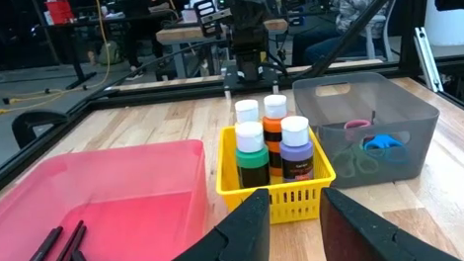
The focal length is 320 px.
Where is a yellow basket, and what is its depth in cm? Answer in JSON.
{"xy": [294, 197], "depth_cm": 31.2}
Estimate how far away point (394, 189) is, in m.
0.371
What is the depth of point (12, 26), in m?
4.400
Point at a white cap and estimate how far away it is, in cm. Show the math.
Pixel: (294, 124)
Edges: (294, 116), (296, 145)
Apparent size = sqrt((296 - 294)**2 + (145 - 116)**2) = 29 px
Actual size ~ 3.0 cm
Depth = focal length * actual size / apparent size = 320 * 3.0 / 29 = 33.1 cm
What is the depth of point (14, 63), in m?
4.638
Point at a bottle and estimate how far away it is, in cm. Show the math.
Pixel: (297, 147)
Edges: (281, 150), (312, 146)
Apparent size = sqrt((312 - 281)**2 + (150 - 146)**2) = 31 px
Actual size ~ 3.1 cm
Depth = focal length * actual size / apparent size = 320 * 3.1 / 31 = 32.0 cm
